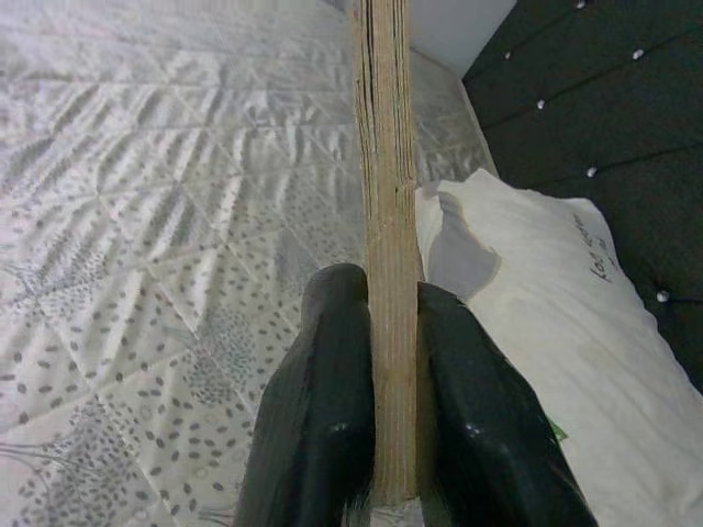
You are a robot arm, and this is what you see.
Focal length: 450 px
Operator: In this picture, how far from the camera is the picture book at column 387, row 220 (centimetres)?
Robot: 8.2 centimetres
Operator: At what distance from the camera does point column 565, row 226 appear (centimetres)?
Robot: 63.8 centimetres
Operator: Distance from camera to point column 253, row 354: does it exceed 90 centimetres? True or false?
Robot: false
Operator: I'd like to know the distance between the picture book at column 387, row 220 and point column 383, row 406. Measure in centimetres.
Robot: 3.3 centimetres
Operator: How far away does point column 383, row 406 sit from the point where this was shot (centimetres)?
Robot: 7.5 centimetres
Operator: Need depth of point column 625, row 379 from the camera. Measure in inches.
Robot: 18.2 inches
